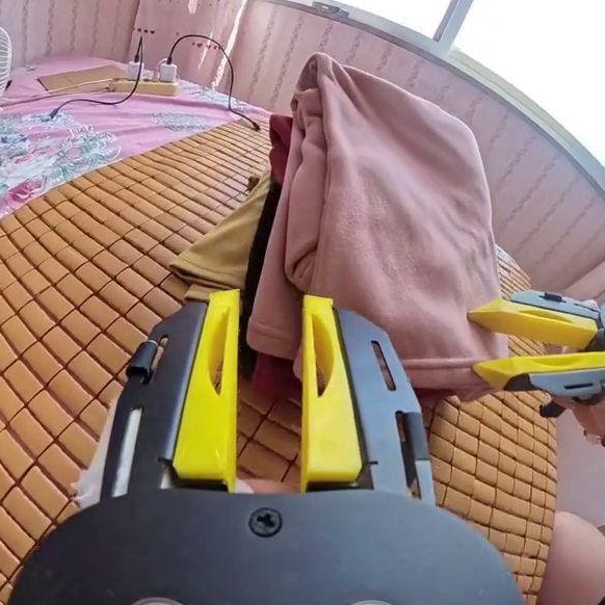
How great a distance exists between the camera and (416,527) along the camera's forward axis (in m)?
0.047

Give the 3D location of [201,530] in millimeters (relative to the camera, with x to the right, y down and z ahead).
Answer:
(-18, 44, 43)

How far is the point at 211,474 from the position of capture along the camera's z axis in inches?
2.33

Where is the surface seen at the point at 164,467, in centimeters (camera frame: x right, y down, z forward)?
(-3.2, 3.9, 5.8)

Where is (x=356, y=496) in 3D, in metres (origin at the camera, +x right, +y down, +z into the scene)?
(0.012, 0.040, 0.052)

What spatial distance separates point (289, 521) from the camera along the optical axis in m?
0.047

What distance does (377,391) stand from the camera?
8.2cm

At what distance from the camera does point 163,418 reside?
6.7 cm

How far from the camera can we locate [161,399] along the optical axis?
0.071 metres

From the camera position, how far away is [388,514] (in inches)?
1.94

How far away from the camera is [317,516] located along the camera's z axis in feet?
0.159

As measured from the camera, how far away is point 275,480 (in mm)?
199
